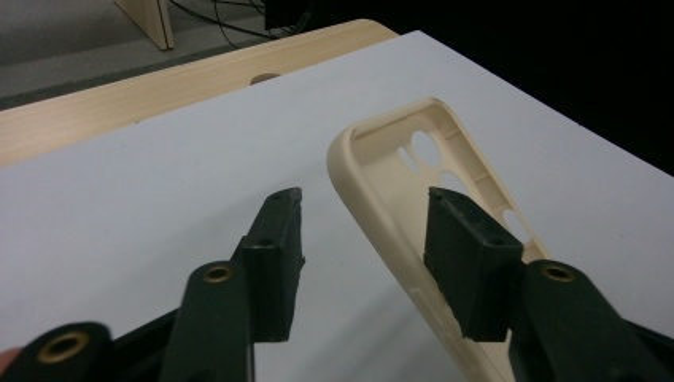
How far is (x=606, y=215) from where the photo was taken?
0.310 metres

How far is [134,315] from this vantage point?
0.196 m

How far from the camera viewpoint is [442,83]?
0.413 m

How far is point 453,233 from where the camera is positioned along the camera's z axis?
84mm

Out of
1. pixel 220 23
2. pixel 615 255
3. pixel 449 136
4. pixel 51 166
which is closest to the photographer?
pixel 449 136

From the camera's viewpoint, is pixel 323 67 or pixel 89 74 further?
pixel 89 74

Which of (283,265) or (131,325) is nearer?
(283,265)

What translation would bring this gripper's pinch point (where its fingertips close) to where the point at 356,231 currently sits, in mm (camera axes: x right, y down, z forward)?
(5, 22, 144)

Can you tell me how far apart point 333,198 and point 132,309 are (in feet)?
0.496

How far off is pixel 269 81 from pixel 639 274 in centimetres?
37.3

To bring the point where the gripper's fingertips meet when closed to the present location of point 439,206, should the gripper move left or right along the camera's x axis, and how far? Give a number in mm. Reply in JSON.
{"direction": "right", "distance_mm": 18}

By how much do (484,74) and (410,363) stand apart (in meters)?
0.377

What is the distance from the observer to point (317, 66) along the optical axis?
15.63 inches

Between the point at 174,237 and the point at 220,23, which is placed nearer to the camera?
the point at 174,237

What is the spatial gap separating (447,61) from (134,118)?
1.226 feet

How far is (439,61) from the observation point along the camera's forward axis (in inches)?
17.62

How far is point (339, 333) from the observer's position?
20.8 centimetres

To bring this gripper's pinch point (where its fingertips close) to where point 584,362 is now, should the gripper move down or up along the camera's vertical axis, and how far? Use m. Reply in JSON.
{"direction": "down", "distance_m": 0.017}

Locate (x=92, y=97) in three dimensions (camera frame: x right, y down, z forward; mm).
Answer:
(-241, -93, 338)

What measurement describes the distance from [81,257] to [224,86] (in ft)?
0.763

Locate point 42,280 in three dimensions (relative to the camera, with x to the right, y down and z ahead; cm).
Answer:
(-17.2, 5.2, 20.0)

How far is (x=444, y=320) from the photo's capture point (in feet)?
0.328

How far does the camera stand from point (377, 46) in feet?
1.468

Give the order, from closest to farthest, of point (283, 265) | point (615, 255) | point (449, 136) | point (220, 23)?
point (283, 265), point (449, 136), point (615, 255), point (220, 23)

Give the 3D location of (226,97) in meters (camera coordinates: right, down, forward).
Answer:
(-0.107, -0.091, 0.335)

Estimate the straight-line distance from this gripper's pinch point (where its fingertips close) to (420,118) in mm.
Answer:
72

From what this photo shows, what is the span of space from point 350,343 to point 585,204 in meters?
0.259
